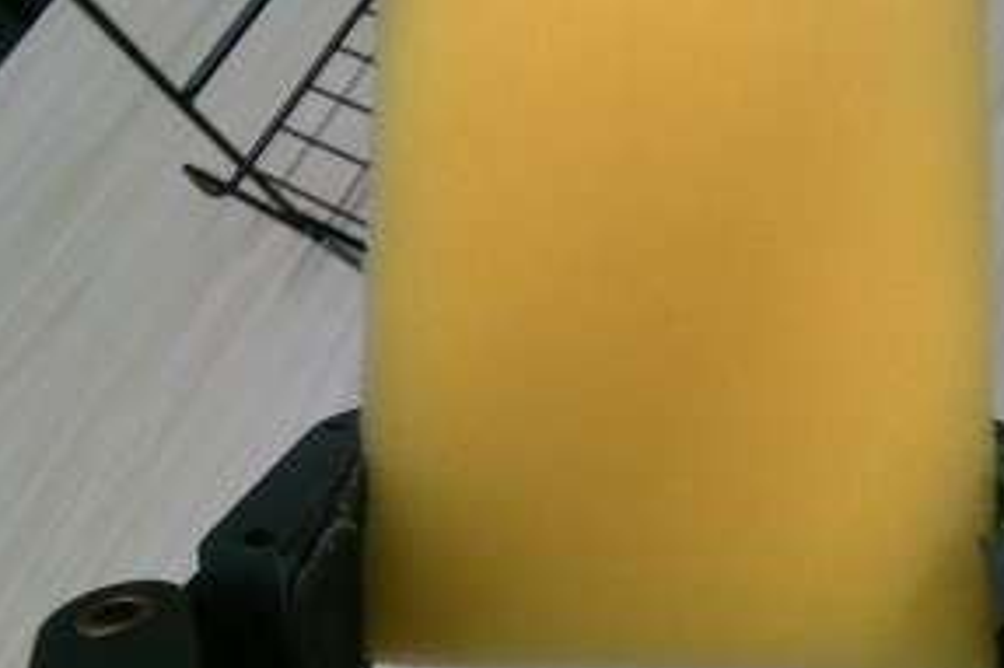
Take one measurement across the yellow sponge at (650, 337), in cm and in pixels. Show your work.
Real size ≈ 6.8 cm
Opposite edges: (369, 337), (988, 337)
Size in pixels = 988 − 369 = 619 px
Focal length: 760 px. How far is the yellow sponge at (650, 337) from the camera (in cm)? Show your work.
Depth = focal length × real size / size in pixels = 760 × 6.8 / 619 = 8.3 cm
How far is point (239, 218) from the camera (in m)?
0.293
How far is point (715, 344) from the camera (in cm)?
8.1
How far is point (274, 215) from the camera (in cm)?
28.9
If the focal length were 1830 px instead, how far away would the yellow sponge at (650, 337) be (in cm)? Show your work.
Depth = focal length × real size / size in pixels = 1830 × 6.8 / 619 = 20.1 cm
